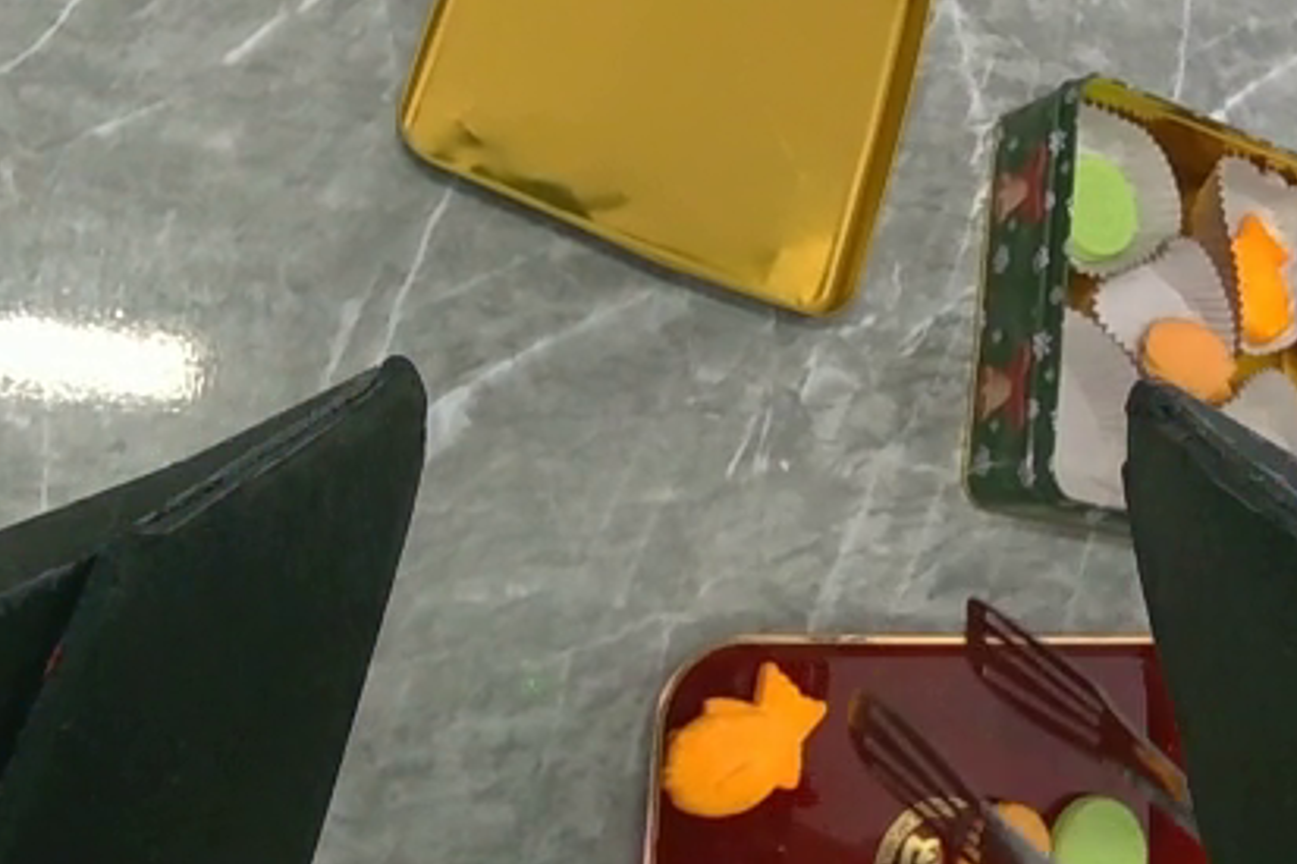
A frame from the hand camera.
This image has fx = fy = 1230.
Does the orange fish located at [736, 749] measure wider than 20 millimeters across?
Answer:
yes
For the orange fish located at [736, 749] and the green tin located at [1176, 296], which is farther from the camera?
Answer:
green tin
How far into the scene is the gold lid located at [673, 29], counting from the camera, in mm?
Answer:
460
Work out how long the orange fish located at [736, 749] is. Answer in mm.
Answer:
56
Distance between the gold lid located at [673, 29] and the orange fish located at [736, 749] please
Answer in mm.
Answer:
254
